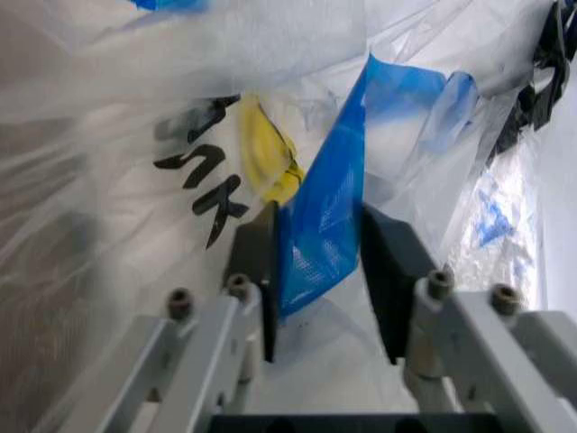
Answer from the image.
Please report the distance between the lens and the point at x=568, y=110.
25.8 centimeters
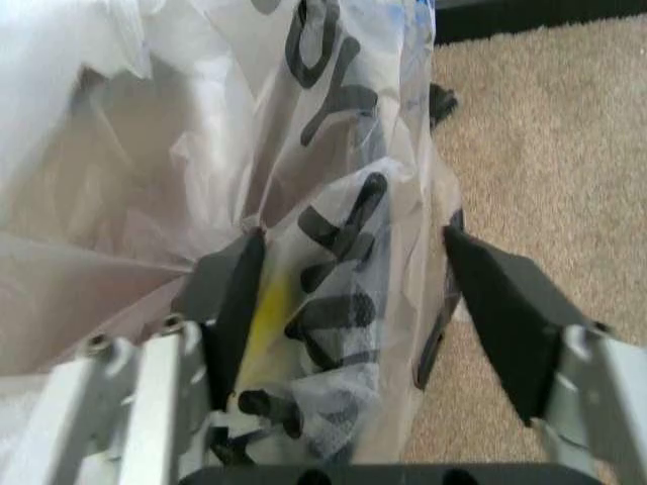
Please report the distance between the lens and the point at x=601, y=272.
32.6 centimeters
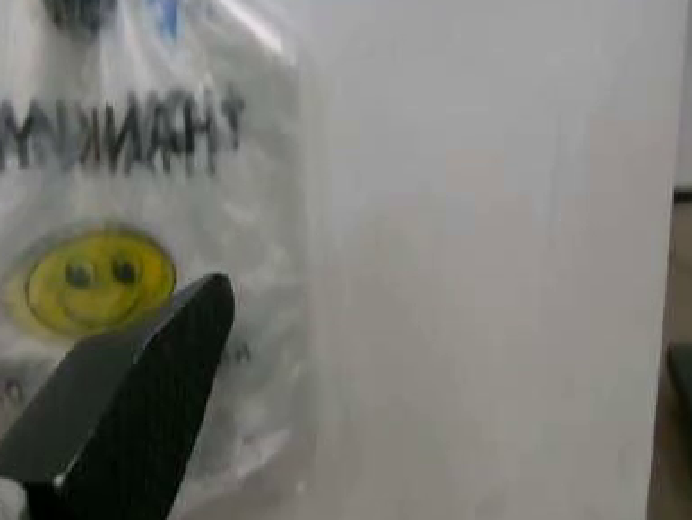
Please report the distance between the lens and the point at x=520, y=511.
56.6 centimeters
